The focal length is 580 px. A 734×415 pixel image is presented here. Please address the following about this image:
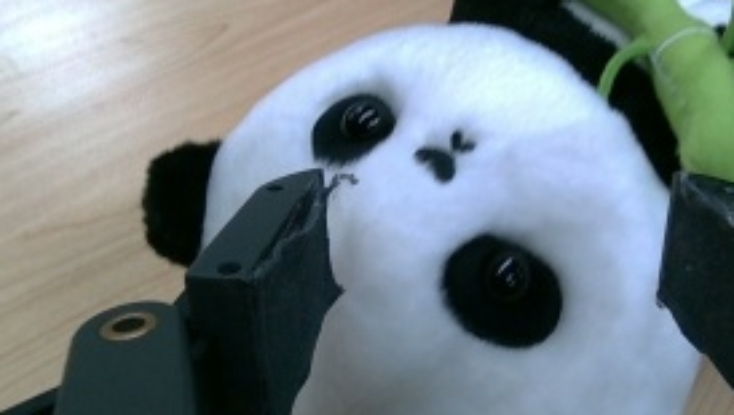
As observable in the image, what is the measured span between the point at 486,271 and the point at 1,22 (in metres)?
0.263

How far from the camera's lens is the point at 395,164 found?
4.94 inches

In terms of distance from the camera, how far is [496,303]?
0.395ft

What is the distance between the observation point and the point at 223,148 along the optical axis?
0.523 feet

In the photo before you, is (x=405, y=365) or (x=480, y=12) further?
(x=480, y=12)

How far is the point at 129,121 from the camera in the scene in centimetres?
25.2

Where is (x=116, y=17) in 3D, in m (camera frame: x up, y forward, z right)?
(0.090, 0.290, -0.117)

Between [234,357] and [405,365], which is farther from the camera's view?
[405,365]

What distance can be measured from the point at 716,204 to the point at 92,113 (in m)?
0.240

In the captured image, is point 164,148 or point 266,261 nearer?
point 266,261

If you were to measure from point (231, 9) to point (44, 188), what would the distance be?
0.129m

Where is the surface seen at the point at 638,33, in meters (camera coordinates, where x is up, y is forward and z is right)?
(0.047, 0.149, 0.074)

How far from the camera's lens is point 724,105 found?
4.76 inches

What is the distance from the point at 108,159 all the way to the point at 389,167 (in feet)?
0.509

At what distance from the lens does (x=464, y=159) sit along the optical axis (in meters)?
0.123

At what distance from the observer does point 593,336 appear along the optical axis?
120mm

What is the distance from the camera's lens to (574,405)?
4.72 inches

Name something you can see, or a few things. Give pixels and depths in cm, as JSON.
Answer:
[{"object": "green bamboo sprig", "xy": [687, 84], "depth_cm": 12.8}]
